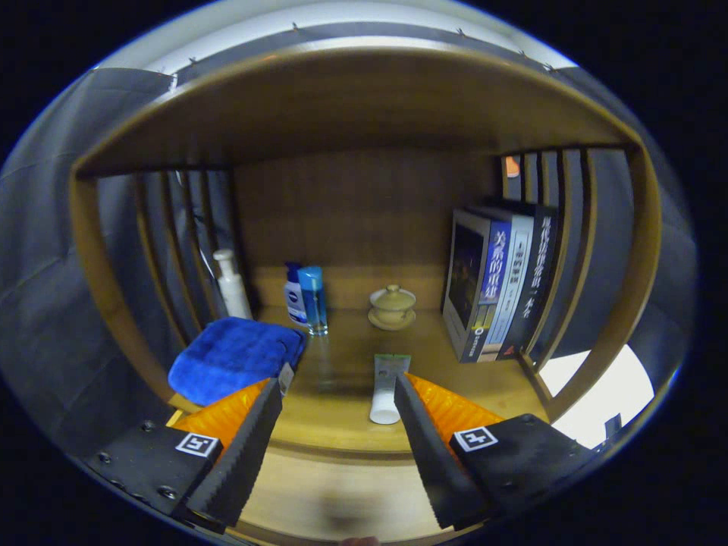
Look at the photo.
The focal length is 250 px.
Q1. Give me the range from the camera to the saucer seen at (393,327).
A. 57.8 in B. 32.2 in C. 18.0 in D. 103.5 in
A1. C

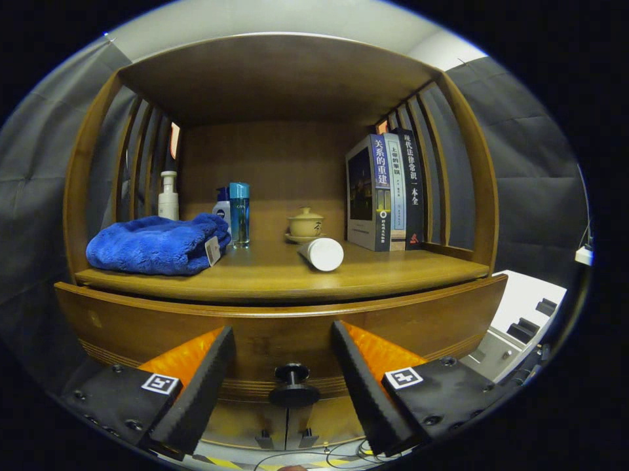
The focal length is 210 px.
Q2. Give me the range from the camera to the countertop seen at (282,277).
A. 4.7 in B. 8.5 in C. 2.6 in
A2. B

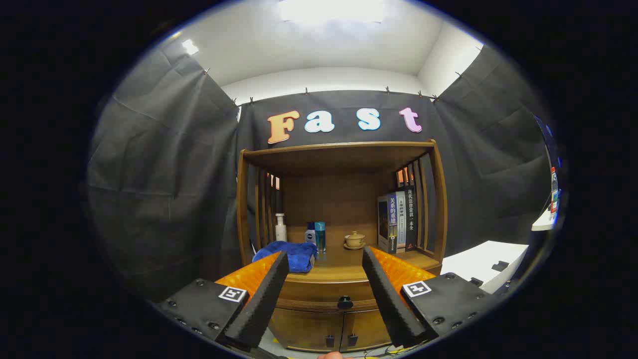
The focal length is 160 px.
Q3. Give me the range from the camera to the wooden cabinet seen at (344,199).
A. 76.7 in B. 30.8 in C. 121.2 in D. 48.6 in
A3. B

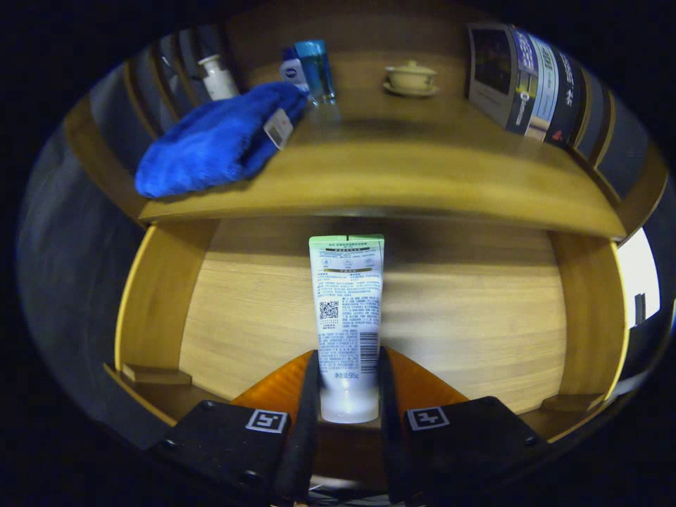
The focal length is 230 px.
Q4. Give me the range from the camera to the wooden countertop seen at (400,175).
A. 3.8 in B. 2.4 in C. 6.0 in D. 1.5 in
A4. C

